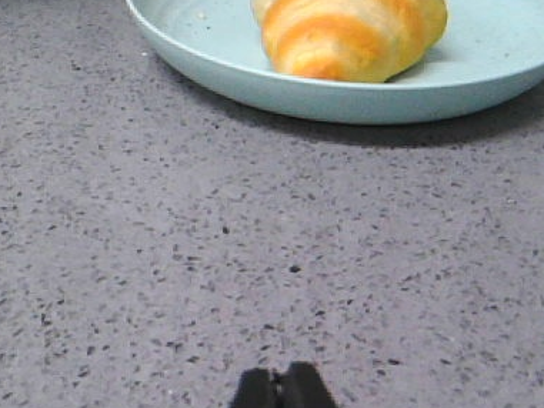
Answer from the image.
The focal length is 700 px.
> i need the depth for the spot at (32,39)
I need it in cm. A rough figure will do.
Its depth is about 33 cm.
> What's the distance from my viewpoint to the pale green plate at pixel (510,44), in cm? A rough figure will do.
The depth is 33 cm.
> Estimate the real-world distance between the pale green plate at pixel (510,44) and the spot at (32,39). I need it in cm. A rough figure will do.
Best guess: 22 cm.
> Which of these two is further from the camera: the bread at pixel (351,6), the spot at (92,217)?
the bread at pixel (351,6)
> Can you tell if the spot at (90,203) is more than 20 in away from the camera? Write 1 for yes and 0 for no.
0
